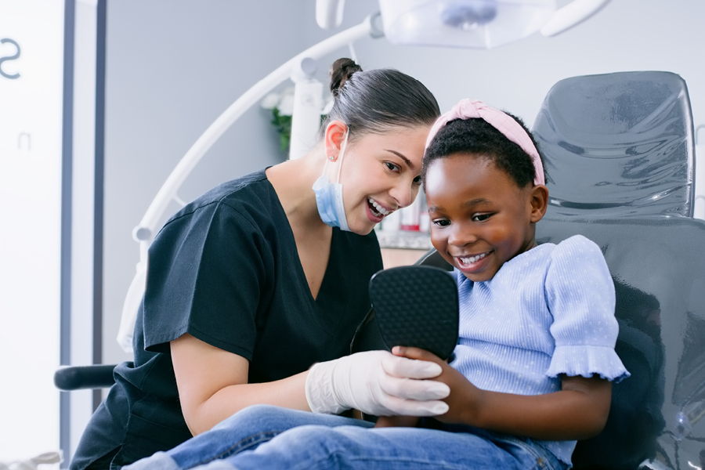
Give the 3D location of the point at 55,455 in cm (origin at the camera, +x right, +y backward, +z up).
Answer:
(-43, -83, -32)

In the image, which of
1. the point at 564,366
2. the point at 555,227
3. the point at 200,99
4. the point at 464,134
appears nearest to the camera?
the point at 564,366

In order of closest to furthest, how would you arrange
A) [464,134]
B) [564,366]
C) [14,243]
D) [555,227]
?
[564,366], [464,134], [555,227], [14,243]

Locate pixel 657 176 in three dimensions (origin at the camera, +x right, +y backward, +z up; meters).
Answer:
(0.55, -1.03, 0.11)

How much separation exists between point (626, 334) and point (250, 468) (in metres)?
0.61

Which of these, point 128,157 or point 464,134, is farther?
point 128,157

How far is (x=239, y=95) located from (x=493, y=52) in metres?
1.30

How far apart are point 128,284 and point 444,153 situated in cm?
191

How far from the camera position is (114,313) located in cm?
237

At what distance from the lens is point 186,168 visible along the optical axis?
1.72 metres

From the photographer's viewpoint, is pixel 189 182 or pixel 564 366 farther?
pixel 189 182

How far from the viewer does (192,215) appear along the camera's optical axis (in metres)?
1.01

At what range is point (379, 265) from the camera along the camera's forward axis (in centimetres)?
133

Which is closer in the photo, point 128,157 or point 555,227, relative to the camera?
point 555,227

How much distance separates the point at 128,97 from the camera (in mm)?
2422

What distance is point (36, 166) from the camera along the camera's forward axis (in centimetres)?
223

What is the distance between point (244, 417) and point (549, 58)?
7.74 ft

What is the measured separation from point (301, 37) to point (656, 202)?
277 cm

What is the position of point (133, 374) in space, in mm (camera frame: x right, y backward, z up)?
(-395, -1025, -251)

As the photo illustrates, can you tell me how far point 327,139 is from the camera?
3.67 ft

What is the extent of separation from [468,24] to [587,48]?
1651 millimetres

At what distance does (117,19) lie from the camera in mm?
2377

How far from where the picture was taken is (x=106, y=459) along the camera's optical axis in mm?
1014
